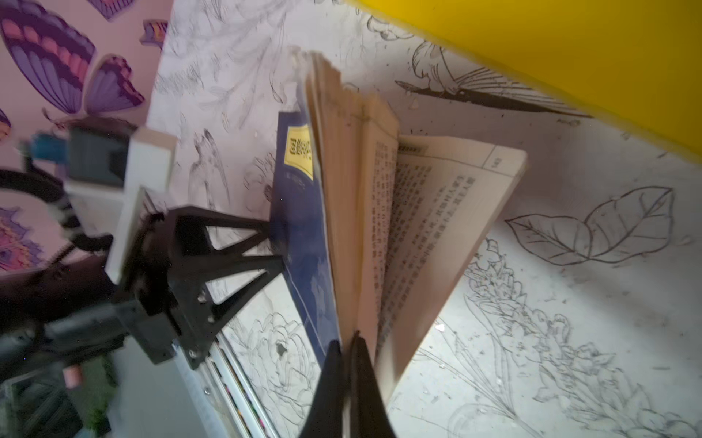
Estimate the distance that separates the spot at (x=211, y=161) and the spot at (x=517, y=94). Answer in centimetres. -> About 32.4 cm
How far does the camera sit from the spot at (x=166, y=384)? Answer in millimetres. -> About 399 mm
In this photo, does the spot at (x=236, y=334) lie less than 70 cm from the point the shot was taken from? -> Yes
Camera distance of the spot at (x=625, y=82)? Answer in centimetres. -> About 11.5 cm
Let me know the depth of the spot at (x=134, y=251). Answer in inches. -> About 6.7 in
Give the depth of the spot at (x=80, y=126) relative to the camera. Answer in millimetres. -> About 126 mm
